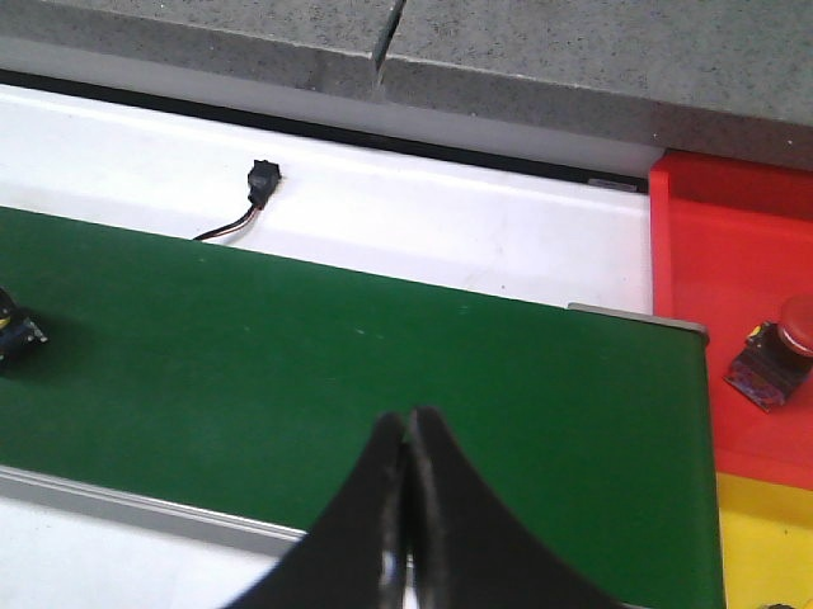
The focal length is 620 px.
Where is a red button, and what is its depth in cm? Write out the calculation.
Position in the image: (797, 310)
Endpoints: (796, 296), (796, 352)
Apparent span = 352 - 296 = 56 px
Real span ≈ 3.2 cm
Distance = focal length · real span / apparent span = 620 · 3.2 / 56 = 35.4 cm
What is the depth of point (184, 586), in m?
0.334
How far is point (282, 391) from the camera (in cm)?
32.2
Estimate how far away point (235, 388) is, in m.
0.322
